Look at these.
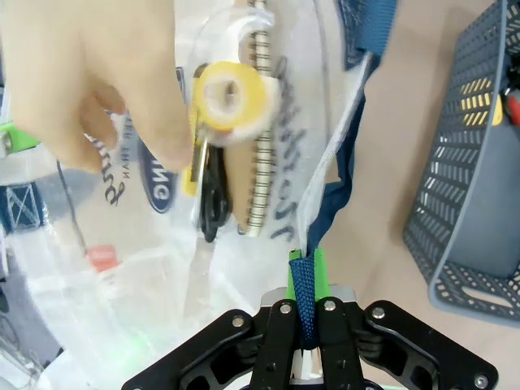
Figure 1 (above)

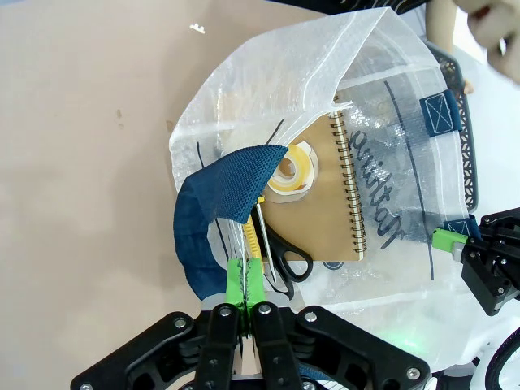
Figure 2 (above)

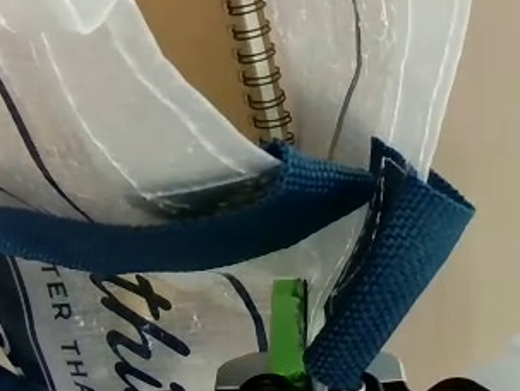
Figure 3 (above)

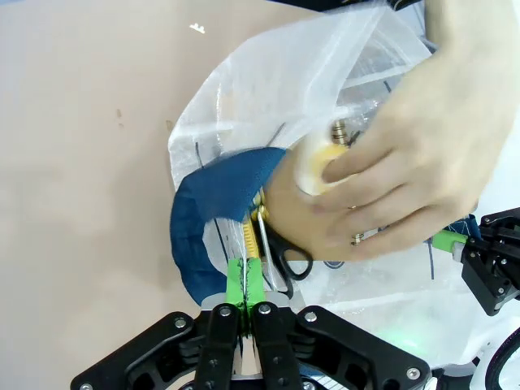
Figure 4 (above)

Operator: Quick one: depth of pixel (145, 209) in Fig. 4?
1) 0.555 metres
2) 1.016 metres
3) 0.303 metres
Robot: 3
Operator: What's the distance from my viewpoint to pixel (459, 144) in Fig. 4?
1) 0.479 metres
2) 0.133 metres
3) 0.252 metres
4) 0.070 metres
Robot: 2
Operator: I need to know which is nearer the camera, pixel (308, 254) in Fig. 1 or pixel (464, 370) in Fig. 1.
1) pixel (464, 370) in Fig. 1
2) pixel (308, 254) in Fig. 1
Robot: 1
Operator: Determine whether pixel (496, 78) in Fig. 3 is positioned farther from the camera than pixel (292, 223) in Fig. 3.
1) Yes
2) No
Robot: 1
